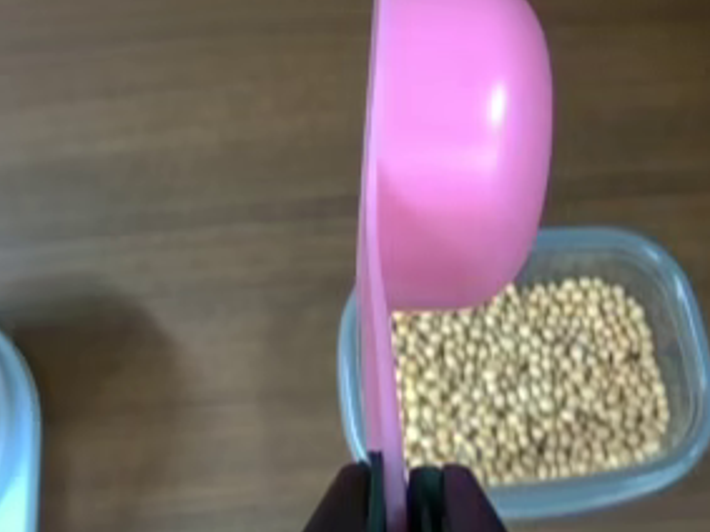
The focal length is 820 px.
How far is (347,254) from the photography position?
0.455 meters

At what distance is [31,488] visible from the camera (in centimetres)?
41.3

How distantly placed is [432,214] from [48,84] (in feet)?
1.485

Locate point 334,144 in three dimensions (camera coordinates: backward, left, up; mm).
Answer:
(-478, 11, 72)

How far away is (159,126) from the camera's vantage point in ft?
1.620

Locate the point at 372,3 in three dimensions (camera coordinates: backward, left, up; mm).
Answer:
(-509, -12, 168)

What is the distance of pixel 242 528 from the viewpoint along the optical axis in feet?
1.354

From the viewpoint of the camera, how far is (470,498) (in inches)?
3.29

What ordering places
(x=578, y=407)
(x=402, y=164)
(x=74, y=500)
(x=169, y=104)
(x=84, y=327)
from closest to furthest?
(x=402, y=164)
(x=578, y=407)
(x=74, y=500)
(x=84, y=327)
(x=169, y=104)

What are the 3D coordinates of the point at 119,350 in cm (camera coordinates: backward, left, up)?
(-44.9, 12.5, -4.4)

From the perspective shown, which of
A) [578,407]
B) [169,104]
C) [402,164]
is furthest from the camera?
[169,104]

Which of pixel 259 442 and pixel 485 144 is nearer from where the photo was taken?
pixel 485 144

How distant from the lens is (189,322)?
451 mm

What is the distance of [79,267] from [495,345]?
24.0cm

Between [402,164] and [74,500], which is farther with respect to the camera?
[74,500]

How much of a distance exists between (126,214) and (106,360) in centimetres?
8.4

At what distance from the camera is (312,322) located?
443 mm

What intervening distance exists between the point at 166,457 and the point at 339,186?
0.172m

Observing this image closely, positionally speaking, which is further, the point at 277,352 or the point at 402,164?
the point at 277,352

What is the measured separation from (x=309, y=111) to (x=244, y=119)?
0.130ft

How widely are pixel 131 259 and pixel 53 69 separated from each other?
144mm

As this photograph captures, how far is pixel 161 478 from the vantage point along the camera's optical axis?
42.5 centimetres

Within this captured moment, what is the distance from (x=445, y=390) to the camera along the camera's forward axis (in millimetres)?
363
